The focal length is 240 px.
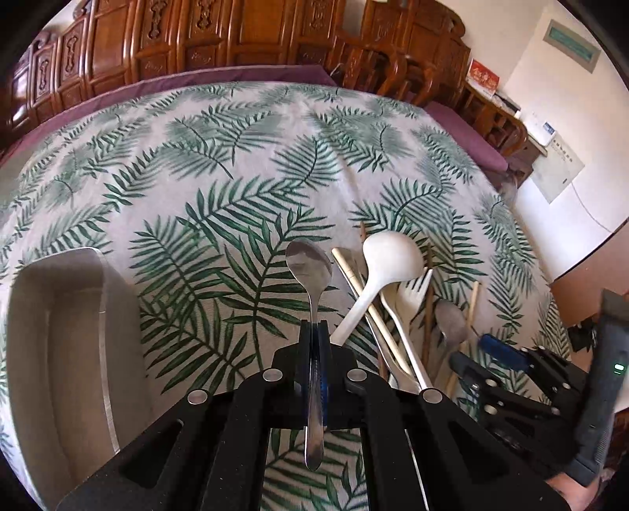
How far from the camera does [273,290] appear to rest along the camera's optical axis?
7.02 inches

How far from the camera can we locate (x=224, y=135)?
26.0 cm

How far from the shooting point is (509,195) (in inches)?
47.17

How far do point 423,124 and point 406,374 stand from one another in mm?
518

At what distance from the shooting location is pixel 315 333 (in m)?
0.12

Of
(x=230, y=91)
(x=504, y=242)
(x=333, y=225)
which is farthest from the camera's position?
(x=230, y=91)

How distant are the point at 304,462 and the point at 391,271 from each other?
0.498 ft

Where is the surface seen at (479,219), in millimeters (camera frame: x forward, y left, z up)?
(294, -245, 72)

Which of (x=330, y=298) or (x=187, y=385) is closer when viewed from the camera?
(x=187, y=385)

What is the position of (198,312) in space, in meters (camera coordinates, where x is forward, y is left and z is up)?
(0.157, 0.083, -0.032)

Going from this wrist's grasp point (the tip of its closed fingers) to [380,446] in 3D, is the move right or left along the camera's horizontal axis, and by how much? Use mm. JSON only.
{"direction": "right", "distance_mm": 17}

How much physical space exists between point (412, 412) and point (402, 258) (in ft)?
0.43

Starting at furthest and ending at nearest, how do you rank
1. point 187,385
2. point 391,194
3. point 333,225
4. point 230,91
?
point 230,91, point 391,194, point 333,225, point 187,385

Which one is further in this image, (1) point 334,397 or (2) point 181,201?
(2) point 181,201

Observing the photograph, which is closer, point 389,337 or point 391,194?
point 389,337

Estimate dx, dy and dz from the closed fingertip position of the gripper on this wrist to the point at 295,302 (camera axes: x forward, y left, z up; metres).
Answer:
(0.047, 0.013, 0.009)

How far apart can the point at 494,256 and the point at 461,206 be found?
0.09 meters

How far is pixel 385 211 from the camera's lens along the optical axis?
247mm

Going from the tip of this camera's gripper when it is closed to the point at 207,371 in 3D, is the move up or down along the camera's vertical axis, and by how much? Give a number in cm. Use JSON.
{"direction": "down", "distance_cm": 3.5}

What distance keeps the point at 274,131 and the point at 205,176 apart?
0.404 feet

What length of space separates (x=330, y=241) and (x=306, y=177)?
0.277ft

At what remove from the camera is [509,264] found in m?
0.27

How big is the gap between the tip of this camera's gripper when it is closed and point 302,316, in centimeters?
4.4

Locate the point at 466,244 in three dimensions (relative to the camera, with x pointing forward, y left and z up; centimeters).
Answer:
(25.7, -19.0, 2.9)

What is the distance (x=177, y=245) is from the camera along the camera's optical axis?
0.18 meters

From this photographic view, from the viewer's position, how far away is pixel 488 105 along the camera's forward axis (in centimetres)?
80.9

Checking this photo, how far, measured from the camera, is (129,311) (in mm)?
126
